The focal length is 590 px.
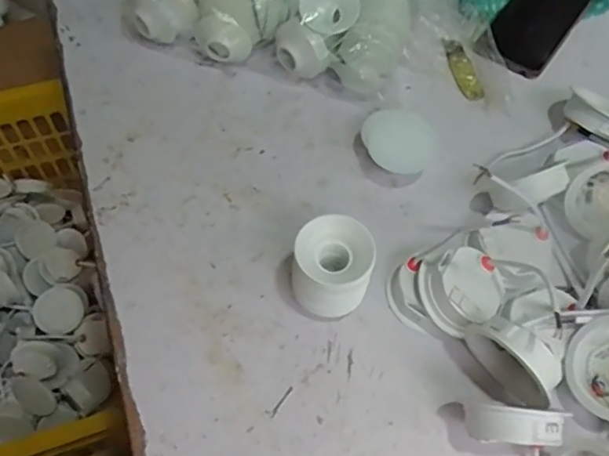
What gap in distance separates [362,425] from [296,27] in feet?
1.188

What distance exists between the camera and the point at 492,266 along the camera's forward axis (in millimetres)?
456

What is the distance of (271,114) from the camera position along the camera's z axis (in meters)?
0.569

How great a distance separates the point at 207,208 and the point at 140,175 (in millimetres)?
73

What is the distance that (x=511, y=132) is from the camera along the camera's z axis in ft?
1.875

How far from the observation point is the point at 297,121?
0.570m

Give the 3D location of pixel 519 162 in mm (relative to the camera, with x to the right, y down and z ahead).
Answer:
(200, -61, 550)

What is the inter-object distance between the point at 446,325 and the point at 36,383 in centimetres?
68.9

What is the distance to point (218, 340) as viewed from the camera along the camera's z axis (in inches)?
17.98

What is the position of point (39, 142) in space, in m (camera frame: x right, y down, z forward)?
(-0.487, -0.156, 1.087)

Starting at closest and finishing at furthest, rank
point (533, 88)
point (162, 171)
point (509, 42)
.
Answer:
1. point (162, 171)
2. point (533, 88)
3. point (509, 42)

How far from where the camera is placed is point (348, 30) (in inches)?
22.30

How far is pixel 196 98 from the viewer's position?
584 mm

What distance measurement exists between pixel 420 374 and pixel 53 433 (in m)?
0.496

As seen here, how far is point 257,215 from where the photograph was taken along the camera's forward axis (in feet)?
1.697

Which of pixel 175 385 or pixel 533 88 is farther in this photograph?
pixel 533 88

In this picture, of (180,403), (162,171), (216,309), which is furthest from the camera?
(162,171)

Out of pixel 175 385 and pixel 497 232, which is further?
pixel 497 232

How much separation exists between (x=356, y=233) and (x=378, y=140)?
0.441ft

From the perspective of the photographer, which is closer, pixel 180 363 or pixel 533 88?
pixel 180 363

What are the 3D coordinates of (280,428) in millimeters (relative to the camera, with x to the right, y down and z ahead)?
(-17, 144, 423)

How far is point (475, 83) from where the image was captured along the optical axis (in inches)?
23.25

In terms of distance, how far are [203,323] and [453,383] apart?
7.73 inches
